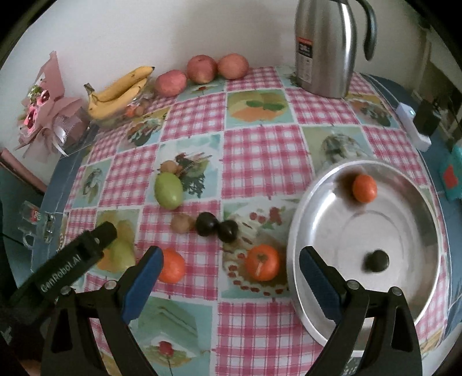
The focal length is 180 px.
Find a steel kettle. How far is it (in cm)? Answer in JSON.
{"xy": [334, 64], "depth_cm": 20.9}
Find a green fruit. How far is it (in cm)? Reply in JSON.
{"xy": [167, 187], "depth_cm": 21.0}
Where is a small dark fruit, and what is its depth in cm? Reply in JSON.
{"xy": [228, 227], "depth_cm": 18.7}
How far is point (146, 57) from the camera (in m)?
0.321
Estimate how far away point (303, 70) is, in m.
0.259
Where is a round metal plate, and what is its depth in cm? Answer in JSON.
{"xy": [344, 229], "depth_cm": 17.7}
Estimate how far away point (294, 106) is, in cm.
27.1
